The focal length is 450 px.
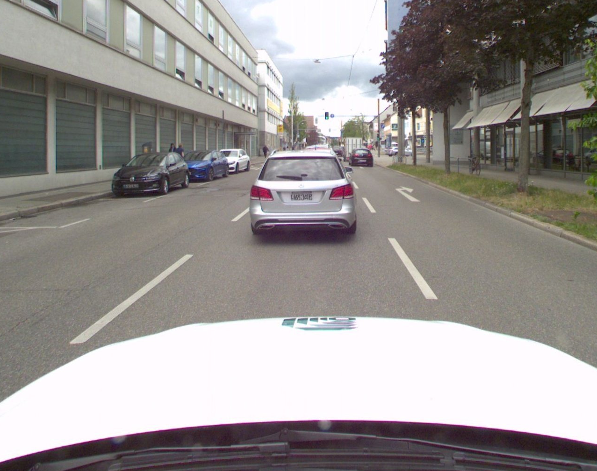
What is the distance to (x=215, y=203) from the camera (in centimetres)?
1256

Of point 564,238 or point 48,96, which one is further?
point 48,96

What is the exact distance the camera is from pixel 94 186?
58.6ft

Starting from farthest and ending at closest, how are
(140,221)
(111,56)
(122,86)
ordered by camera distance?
(122,86)
(111,56)
(140,221)

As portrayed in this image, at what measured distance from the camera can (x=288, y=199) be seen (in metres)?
7.23

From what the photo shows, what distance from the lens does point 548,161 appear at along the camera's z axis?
21.7 metres

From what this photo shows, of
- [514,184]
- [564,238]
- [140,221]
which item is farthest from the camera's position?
[514,184]

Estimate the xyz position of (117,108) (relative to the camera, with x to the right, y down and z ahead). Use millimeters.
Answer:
(-8486, -5870, 20687)

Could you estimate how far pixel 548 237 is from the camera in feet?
25.6

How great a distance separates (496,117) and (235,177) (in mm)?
14761

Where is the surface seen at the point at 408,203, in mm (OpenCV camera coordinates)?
(2975, -888, 12197)

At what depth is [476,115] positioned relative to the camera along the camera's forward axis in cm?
2856

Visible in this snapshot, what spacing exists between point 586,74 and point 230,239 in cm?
629

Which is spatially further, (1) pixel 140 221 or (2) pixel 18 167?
(2) pixel 18 167

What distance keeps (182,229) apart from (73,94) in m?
11.9

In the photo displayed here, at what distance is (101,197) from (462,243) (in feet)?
38.6

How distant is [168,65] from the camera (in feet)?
80.9

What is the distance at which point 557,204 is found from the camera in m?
10.4

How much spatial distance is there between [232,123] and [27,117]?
1176 inches

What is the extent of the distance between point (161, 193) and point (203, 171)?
5.26m

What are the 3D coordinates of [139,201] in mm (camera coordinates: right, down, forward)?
(-4756, -1063, 13782)

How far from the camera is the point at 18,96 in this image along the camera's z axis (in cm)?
1419

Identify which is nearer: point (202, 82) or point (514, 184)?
point (514, 184)
